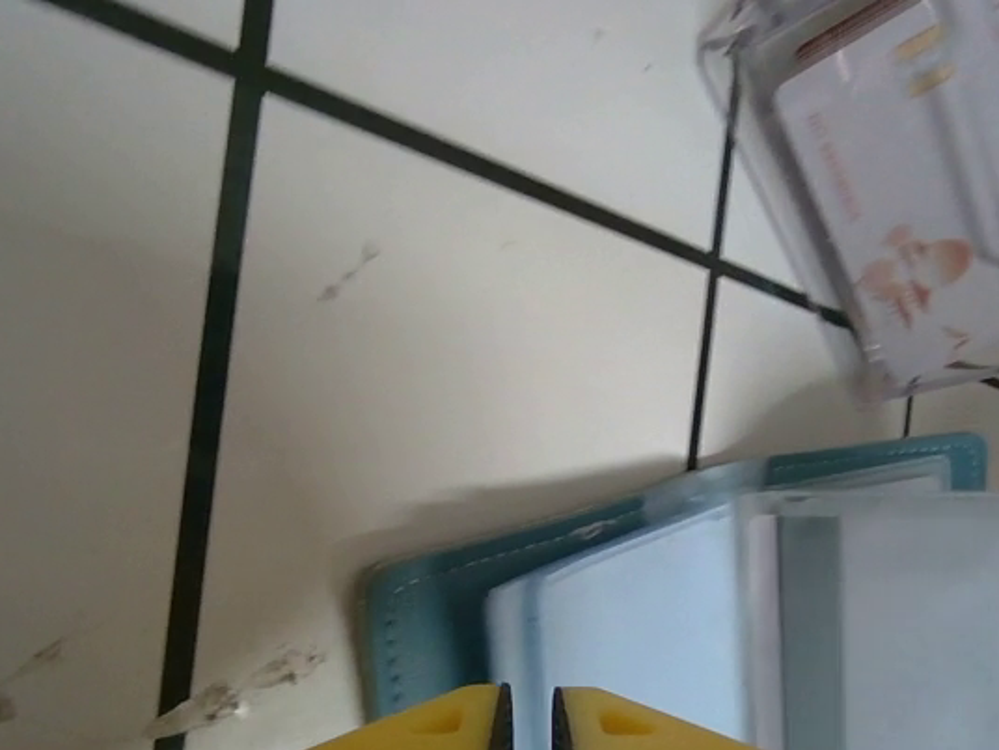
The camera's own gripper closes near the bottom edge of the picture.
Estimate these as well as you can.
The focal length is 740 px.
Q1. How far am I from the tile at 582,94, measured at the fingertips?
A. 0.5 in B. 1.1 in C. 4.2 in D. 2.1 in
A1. C

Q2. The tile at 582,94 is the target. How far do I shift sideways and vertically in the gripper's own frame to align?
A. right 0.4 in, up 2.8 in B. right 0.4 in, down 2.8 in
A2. A

